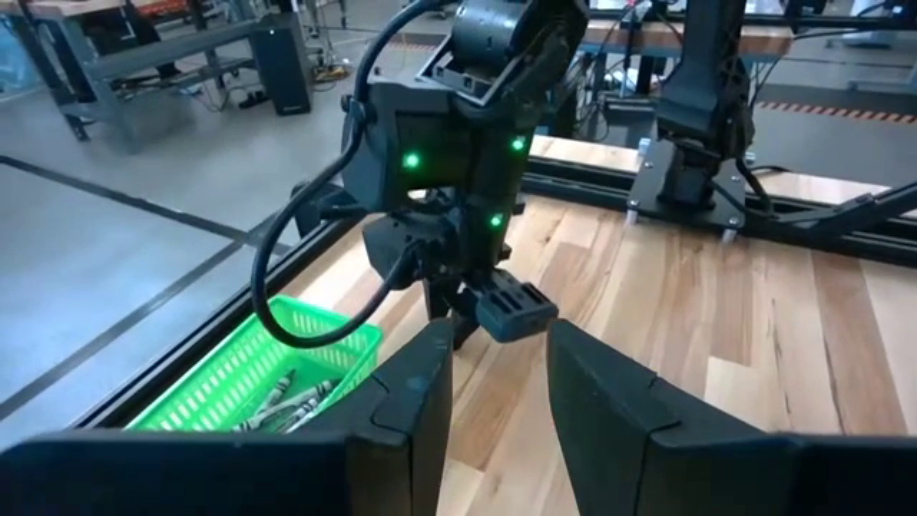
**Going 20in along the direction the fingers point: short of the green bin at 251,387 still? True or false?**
false

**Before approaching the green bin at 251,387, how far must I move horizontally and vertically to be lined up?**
left: 7.2in and down: 6.7in

